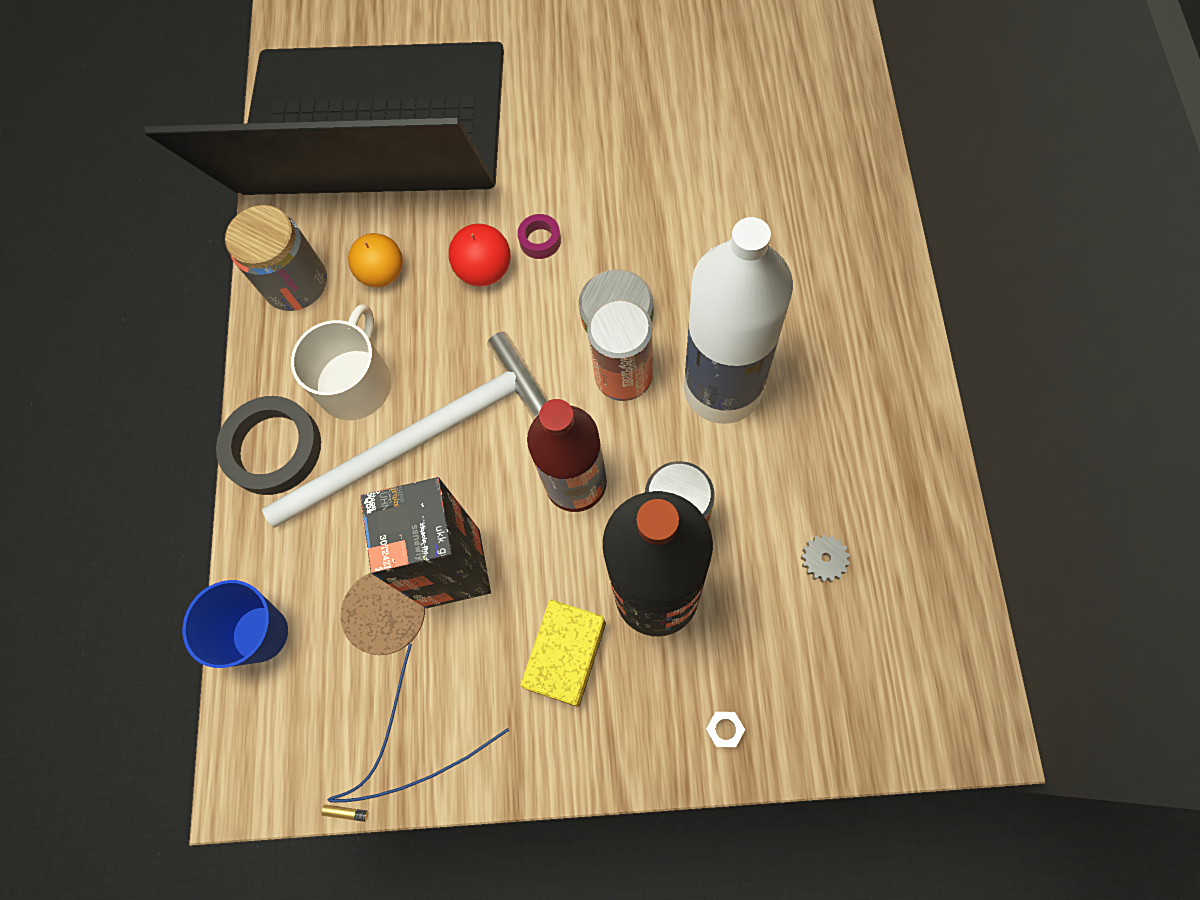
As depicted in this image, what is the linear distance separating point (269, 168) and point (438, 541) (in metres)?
0.539

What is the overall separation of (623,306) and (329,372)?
36.5 cm

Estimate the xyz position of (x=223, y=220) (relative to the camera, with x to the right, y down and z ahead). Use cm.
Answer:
(-81.5, -49.7, 191.6)

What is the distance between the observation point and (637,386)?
3.164 ft

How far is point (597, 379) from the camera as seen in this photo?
973mm

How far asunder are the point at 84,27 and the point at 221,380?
1.042m

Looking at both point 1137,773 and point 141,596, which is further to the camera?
point 141,596

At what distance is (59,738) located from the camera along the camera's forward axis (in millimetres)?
1578

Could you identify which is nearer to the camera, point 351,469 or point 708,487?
point 708,487

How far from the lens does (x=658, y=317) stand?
102.9cm

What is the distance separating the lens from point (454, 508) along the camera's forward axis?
2.699 feet

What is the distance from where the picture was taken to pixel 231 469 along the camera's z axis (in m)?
0.973

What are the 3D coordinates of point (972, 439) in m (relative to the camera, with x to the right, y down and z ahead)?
(0.400, -0.011, 0.951)

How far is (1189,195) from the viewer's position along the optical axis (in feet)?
1.846

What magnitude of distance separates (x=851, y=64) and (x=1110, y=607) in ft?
2.479

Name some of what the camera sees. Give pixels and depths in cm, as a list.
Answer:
- bottle (735, 323): 76.0 cm
- box (424, 543): 75.7 cm

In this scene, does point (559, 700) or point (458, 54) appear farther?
point (458, 54)

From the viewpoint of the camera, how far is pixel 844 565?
91.2cm
